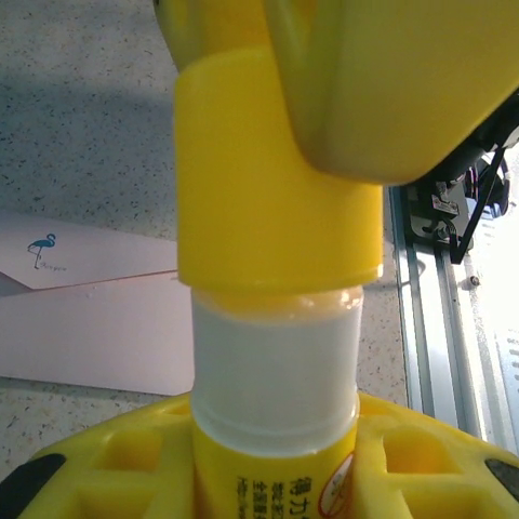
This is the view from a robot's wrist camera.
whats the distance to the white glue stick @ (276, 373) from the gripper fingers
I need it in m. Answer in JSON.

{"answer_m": 0.043}

